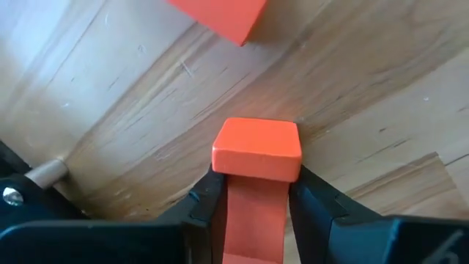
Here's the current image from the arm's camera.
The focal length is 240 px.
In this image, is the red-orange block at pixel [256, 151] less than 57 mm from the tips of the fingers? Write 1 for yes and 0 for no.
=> 1
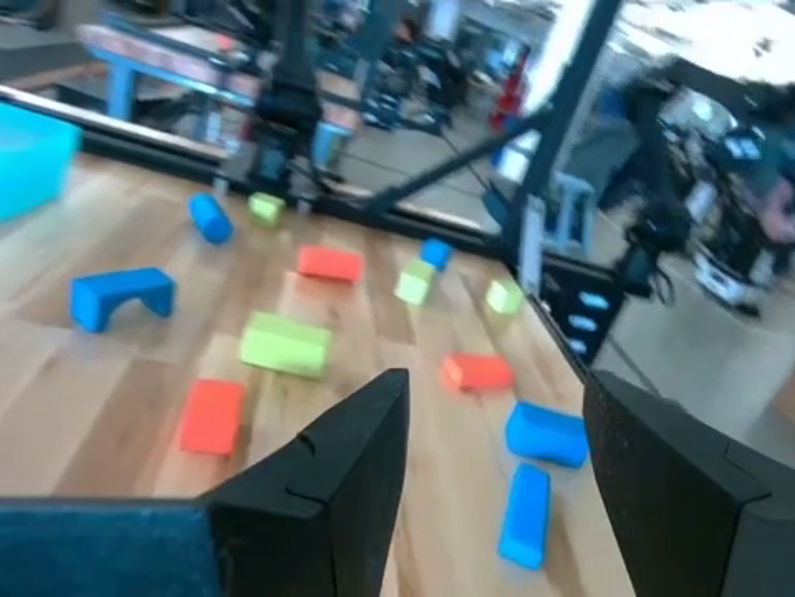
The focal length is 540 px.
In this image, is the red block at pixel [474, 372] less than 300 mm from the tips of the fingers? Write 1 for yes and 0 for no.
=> 0
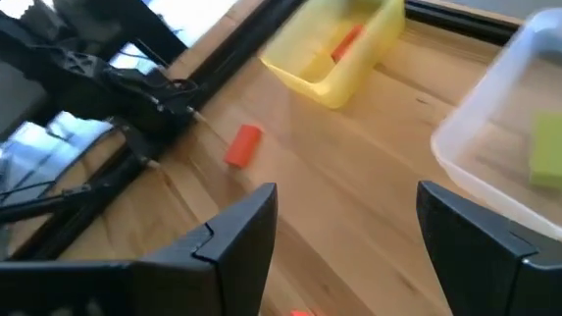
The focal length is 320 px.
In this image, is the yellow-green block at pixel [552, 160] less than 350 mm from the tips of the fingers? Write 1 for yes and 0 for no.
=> 1
